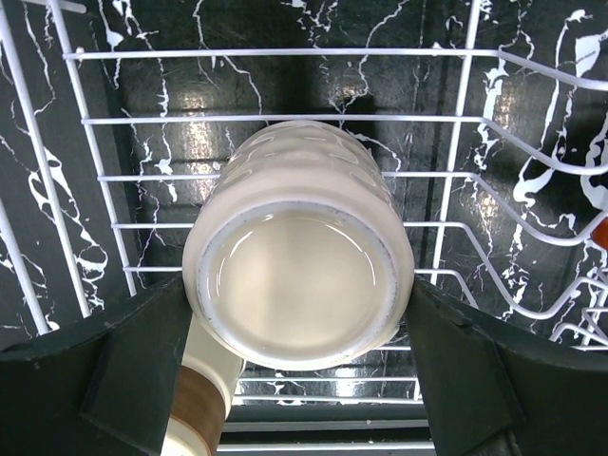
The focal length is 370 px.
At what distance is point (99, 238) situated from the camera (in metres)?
0.237

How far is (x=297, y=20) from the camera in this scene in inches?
7.39

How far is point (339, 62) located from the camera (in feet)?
0.642

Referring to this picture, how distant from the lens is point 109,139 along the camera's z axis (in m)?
0.211

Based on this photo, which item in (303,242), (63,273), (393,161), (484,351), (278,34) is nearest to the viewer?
(484,351)

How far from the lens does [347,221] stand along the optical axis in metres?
0.121

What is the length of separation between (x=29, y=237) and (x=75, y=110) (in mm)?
93

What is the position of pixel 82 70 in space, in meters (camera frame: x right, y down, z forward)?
(-0.120, -0.086, 0.197)

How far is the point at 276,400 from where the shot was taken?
0.296 m

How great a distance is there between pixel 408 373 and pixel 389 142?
17.9 cm

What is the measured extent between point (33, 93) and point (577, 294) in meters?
0.363

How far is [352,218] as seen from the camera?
0.392ft

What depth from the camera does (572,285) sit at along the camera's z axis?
241 millimetres

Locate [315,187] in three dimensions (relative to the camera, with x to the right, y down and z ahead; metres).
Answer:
(0.003, -0.014, 0.119)

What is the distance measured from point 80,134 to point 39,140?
51mm

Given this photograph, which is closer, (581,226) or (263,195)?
(263,195)

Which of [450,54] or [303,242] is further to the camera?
[450,54]
